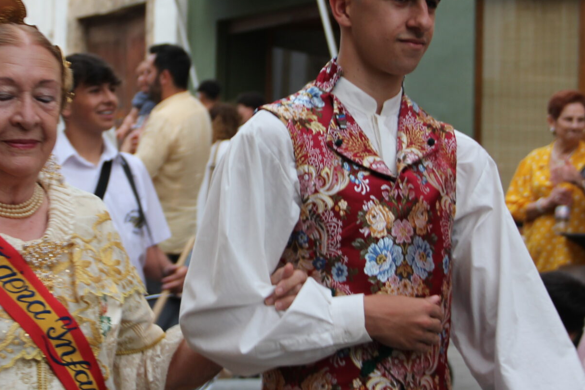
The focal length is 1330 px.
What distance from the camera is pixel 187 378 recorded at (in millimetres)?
3098

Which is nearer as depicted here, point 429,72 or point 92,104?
point 92,104

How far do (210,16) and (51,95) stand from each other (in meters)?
13.6

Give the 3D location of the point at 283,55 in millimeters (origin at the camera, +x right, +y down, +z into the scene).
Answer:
(-114, -1692, 16125)

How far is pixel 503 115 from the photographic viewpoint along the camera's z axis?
44.1ft

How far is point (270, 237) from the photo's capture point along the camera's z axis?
2767 mm

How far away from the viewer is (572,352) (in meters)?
2.95

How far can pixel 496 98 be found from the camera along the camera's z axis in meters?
13.4

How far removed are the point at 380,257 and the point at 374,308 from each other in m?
0.14

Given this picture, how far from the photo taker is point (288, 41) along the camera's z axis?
1598cm

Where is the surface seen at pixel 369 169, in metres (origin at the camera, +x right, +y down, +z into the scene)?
(0.16, -0.05, 2.80)

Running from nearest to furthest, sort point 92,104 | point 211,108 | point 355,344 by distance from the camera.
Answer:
point 355,344
point 92,104
point 211,108

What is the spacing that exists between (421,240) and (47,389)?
2.79 ft

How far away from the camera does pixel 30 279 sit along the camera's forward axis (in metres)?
2.84

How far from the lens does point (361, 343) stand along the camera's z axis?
2.72 meters

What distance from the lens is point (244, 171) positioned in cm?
279

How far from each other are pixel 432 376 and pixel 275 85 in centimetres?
1353

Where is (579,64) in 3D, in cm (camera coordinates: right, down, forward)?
(279, -128, 1314)

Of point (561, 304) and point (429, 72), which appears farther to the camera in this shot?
point (429, 72)

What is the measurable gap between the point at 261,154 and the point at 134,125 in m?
7.31

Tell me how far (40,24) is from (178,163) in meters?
11.9

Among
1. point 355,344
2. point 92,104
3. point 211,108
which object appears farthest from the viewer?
point 211,108
